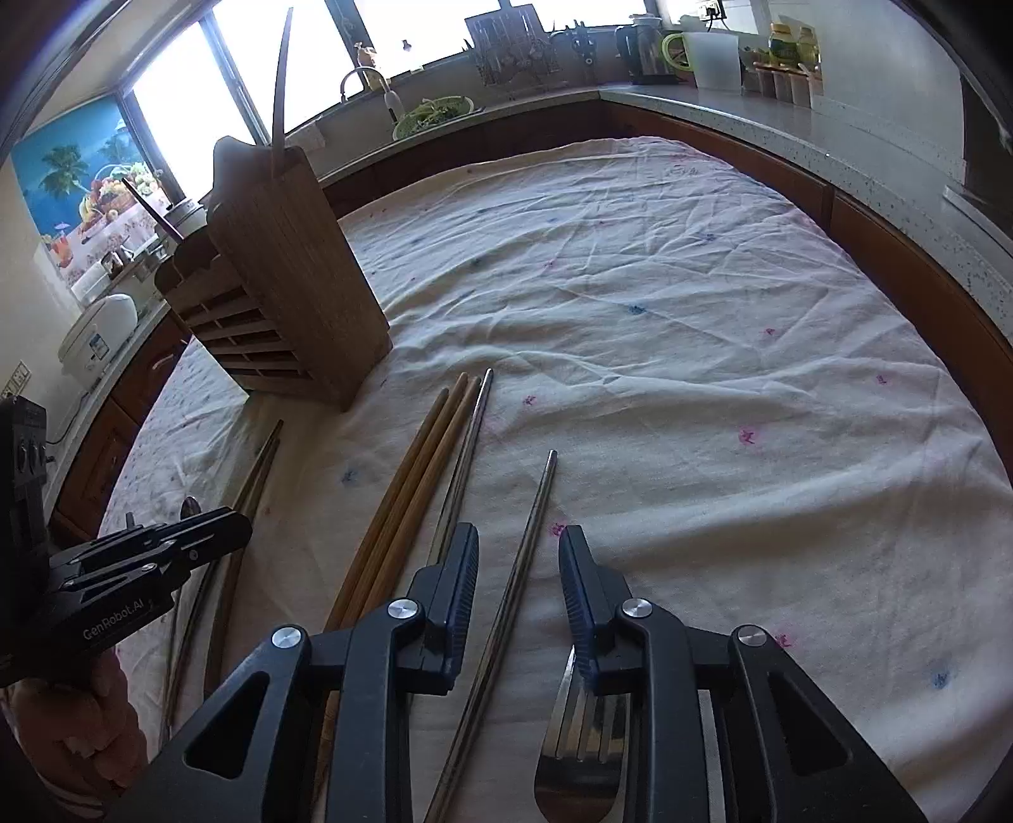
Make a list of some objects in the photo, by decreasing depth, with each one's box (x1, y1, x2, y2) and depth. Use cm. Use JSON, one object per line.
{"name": "green vegetable bowl", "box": [393, 96, 475, 141], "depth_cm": 101.2}
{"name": "wooden utensil holder", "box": [156, 149, 391, 410], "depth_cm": 15.4}
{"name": "wooden chopstick", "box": [324, 388, 449, 631], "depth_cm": 15.0}
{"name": "wooden chopstick", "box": [360, 378, 479, 617], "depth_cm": 14.1}
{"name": "wooden chopstick", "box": [338, 373, 469, 629], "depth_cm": 13.9}
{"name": "wooden chopstick", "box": [203, 437, 281, 700], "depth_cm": 13.1}

